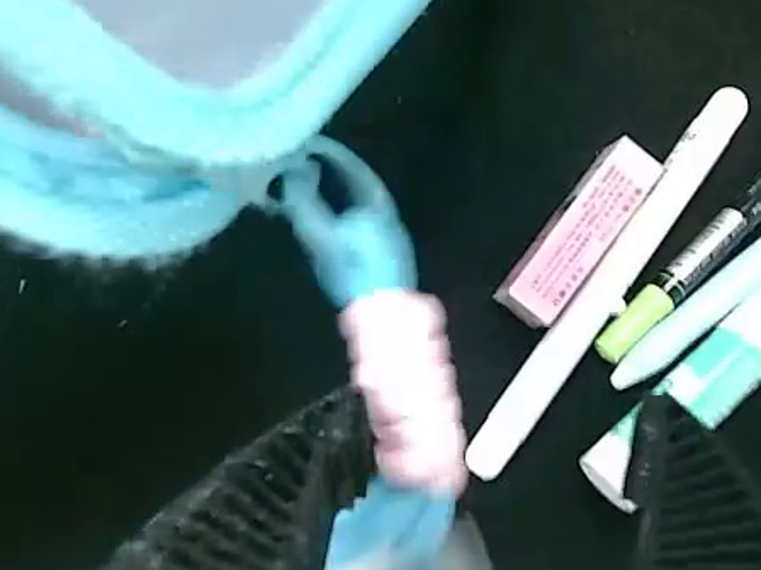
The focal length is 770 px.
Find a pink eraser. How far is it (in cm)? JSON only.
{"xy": [571, 231], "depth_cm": 22.5}
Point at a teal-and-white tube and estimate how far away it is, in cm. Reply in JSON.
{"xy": [698, 389], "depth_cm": 22.4}
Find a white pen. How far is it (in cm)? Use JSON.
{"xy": [614, 297], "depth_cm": 23.2}
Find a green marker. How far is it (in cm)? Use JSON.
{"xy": [751, 214], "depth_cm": 24.1}
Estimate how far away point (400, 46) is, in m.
0.24
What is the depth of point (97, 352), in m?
0.22
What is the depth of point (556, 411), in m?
0.23
